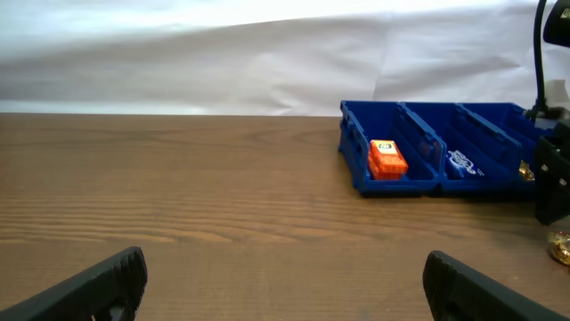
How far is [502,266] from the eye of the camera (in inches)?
11.89

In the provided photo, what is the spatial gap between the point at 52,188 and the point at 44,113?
0.305 metres

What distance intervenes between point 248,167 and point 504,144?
1.155ft

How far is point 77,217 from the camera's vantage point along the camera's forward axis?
0.348 m

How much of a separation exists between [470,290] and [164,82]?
0.605 m

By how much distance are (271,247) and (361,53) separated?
16.11 inches

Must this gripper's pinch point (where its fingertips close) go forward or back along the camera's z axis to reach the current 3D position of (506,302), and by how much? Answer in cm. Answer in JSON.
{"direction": "back", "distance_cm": 3.4}

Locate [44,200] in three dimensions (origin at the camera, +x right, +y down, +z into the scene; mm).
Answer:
(-305, 50, 371)

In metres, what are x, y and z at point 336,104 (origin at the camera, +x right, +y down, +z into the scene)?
(0.119, -0.118, 0.602)

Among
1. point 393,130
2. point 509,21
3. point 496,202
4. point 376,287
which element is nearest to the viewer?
point 376,287

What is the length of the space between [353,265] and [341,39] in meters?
0.406

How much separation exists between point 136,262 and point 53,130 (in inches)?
23.01

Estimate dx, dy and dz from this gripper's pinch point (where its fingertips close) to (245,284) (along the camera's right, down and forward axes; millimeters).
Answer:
(-33, 83, 181)

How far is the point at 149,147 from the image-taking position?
49.4 centimetres

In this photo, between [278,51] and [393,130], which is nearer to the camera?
[393,130]

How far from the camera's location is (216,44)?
53.5 cm

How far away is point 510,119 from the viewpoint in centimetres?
47.0

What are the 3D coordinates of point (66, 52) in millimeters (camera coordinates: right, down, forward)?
(-403, -207, 541)

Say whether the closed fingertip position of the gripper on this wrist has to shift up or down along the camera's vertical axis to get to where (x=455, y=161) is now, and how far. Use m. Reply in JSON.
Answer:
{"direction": "up", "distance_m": 0.035}

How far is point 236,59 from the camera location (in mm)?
550

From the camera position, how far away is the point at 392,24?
20.34 inches

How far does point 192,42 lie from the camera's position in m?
0.533

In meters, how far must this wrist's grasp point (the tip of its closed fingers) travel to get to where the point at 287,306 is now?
0.190

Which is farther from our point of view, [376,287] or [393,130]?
[393,130]

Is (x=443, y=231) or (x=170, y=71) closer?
(x=443, y=231)

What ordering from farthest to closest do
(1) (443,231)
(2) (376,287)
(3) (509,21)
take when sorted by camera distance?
(3) (509,21) → (1) (443,231) → (2) (376,287)

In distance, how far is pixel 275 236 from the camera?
331mm
